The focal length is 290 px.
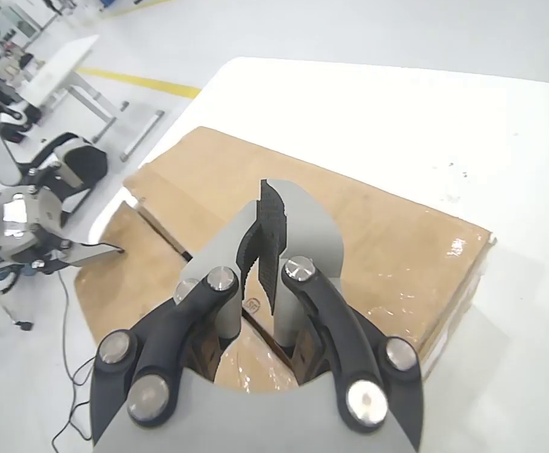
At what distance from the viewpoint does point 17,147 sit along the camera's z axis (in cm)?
286.8

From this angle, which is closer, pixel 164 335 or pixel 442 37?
pixel 164 335

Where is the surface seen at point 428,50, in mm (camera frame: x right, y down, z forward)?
(688, -780, 1219)

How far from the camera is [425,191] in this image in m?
0.346

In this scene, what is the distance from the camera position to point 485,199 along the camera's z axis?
0.312 meters

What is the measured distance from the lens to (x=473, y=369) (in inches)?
10.30

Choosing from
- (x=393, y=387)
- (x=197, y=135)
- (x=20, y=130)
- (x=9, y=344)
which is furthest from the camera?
(x=20, y=130)

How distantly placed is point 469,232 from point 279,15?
2.335m

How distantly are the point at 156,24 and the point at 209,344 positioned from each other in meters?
4.149

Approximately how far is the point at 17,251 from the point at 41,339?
1.725 m

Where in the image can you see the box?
(371, 233)

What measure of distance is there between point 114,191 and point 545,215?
205.7 cm

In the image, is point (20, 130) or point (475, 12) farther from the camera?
point (20, 130)

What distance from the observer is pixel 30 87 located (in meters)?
1.717

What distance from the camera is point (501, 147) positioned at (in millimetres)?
324

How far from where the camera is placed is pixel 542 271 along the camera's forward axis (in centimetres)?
26.4

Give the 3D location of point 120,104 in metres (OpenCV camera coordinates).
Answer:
(-1.432, -1.106, 2.493)

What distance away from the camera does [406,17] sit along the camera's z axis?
4.497 ft
